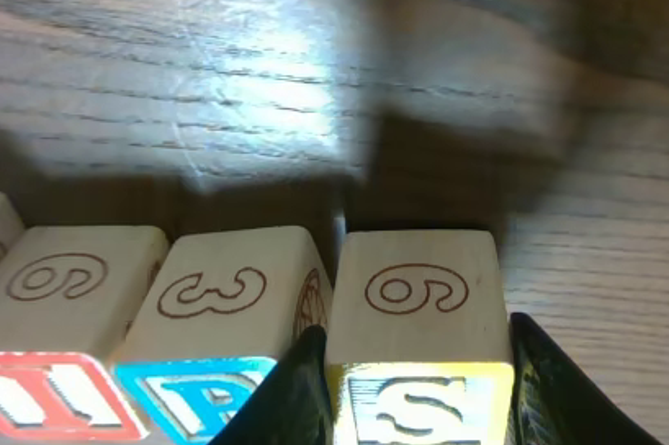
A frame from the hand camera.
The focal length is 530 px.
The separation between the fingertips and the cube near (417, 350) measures 13 mm.
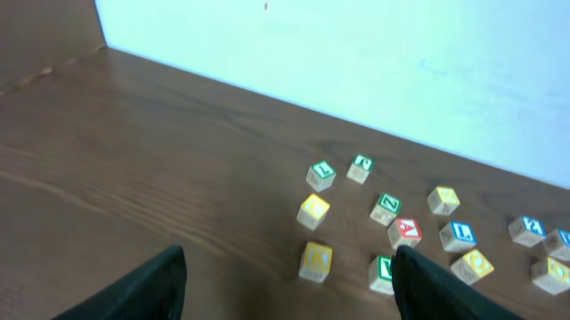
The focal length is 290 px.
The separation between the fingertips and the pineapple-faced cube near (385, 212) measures 338 mm.
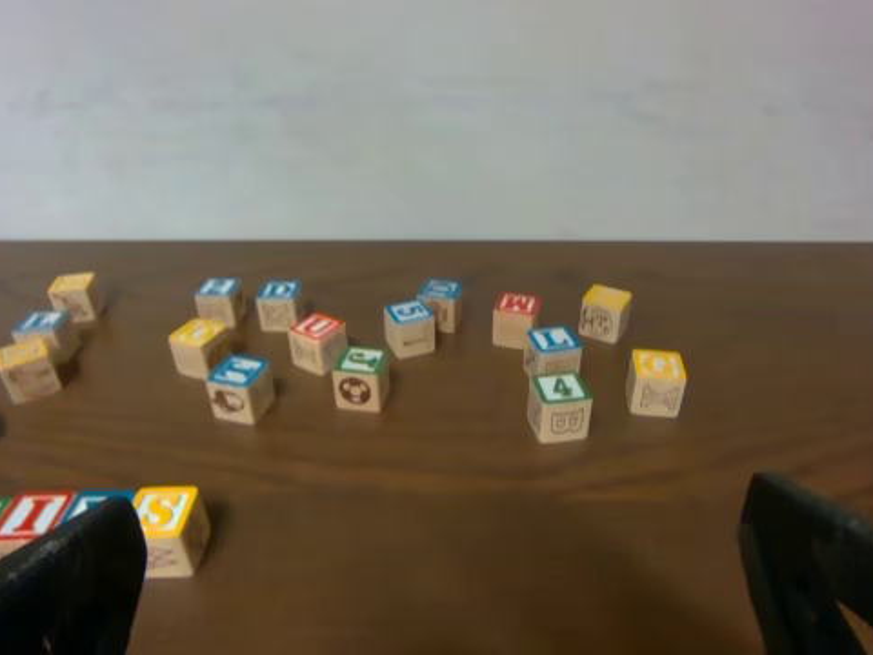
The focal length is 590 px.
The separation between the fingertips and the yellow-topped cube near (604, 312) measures 371 mm.
